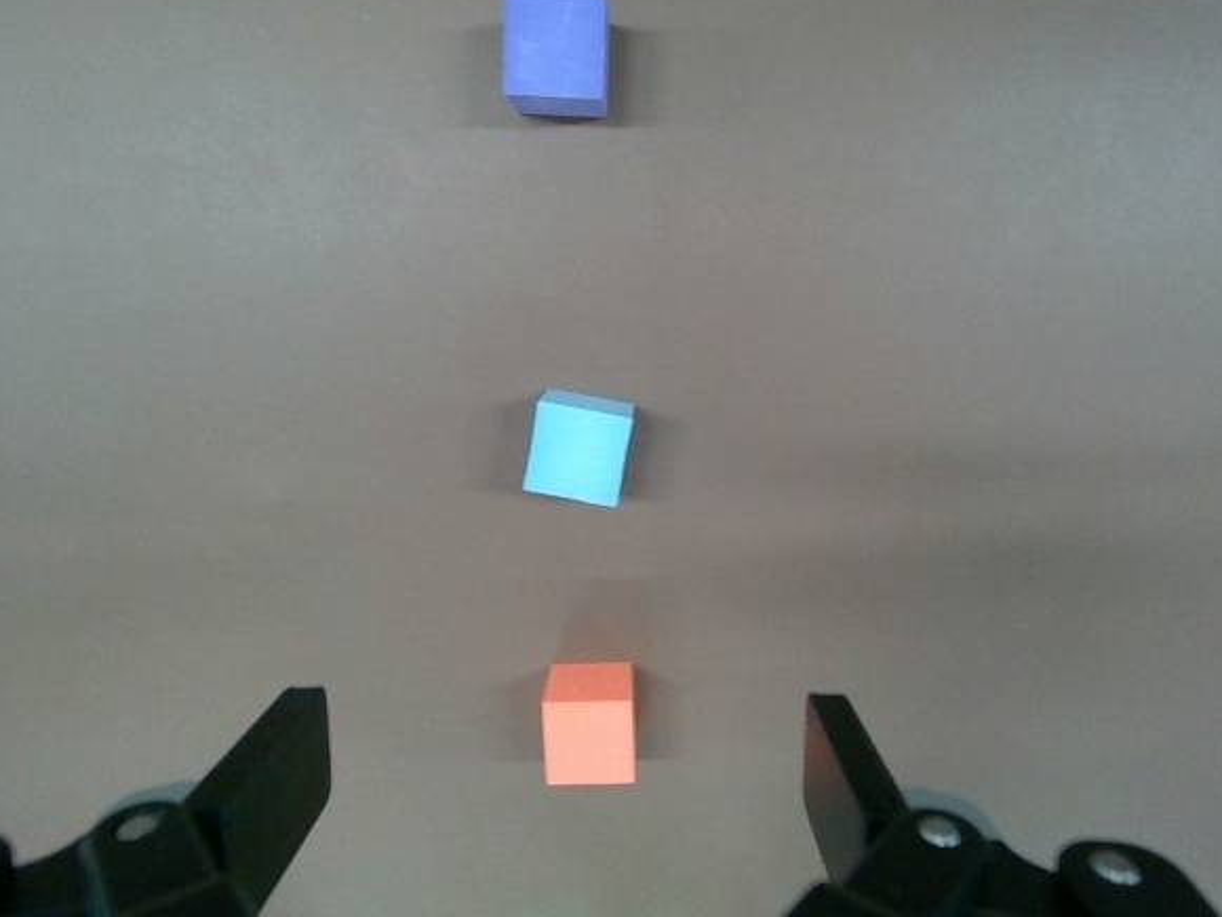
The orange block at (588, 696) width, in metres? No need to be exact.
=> 0.06 metres.
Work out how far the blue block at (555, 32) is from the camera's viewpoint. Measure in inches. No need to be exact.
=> 19 inches.
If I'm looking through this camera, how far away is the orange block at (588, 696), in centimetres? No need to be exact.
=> 56 centimetres.
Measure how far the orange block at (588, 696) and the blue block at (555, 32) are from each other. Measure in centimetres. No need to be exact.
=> 43 centimetres.
